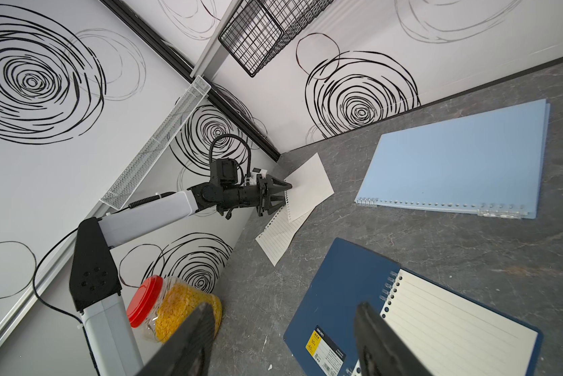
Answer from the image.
[request] Which way should the gripper move sideways to back away from the light-blue notebook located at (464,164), left or right, from the camera's view?
[reply] Left
[request] Suppose the picture is rotated 180 degrees. Which side of the gripper would the light-blue notebook then be on, left or right?
[reply] Left
